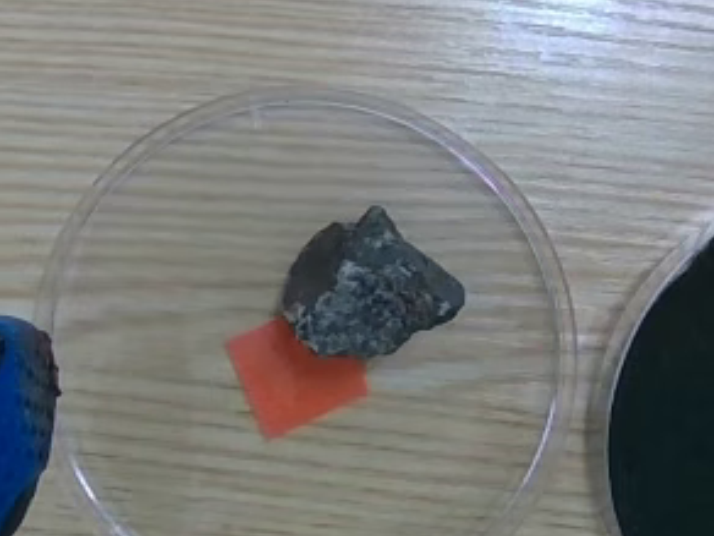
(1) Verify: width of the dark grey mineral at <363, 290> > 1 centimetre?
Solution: yes
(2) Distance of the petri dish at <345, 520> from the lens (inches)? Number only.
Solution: 7.0
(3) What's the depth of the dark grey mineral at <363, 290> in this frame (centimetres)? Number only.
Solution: 16.5
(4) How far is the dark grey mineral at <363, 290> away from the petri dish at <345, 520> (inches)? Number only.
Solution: 1.7
